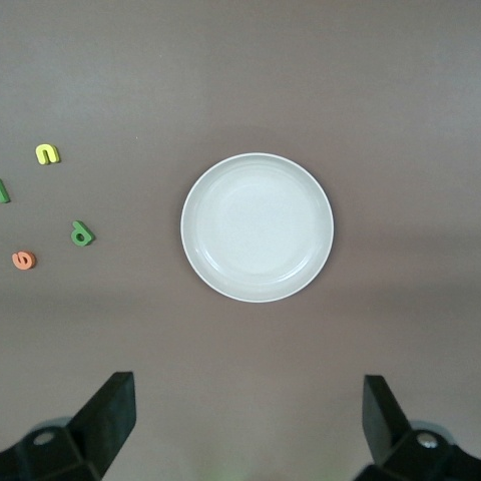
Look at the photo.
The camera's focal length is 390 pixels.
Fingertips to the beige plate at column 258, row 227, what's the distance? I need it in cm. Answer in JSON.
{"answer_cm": 36.9}

